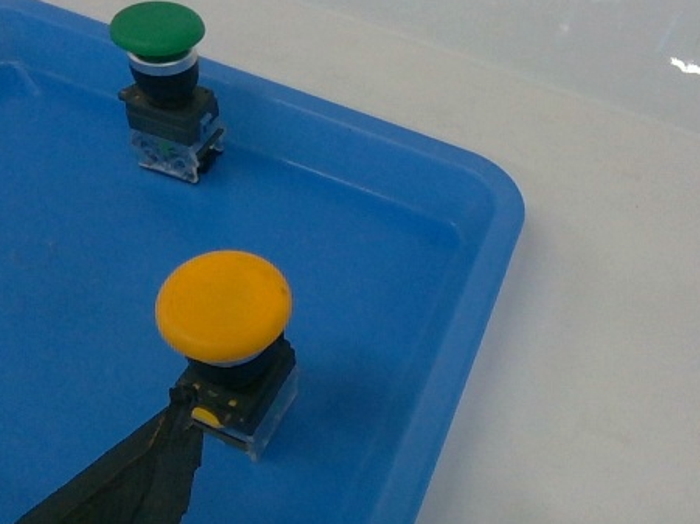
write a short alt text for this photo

two push buttons with round colored caps sit in a blue tray as a dark gripper finger reaches in.

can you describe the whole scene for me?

a blue plastic tray with a raised rim sits on a pale surface, holding a green push button toward the back and a yellow-orange one nearer the camera. both have black bodies with clear plastic at the bottom. a dark gripper finger comes in from the lower left, right by the yellow-orange one.

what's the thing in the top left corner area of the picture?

a green push button switch

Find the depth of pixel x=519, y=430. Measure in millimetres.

244

